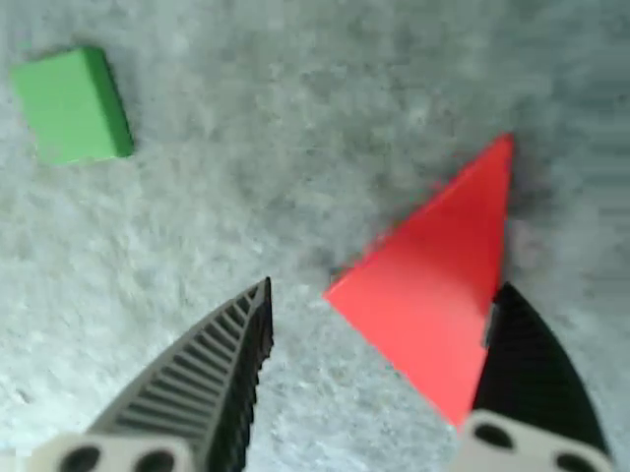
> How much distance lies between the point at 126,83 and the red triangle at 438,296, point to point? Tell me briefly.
The Euclidean distance from the point at 126,83 to the red triangle at 438,296 measures 12.2 centimetres.
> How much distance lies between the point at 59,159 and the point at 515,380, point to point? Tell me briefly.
The Euclidean distance from the point at 59,159 to the point at 515,380 measures 16.5 centimetres.
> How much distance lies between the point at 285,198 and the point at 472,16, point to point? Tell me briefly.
The Euclidean distance from the point at 285,198 to the point at 472,16 measures 7.3 centimetres.
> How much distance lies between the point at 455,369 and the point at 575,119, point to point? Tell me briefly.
The Euclidean distance from the point at 455,369 to the point at 575,119 measures 7.9 centimetres.
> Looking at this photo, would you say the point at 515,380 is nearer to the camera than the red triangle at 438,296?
yes
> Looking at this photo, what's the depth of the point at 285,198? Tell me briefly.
Seen from the camera, the point at 285,198 lies at a depth of 14.6 centimetres.
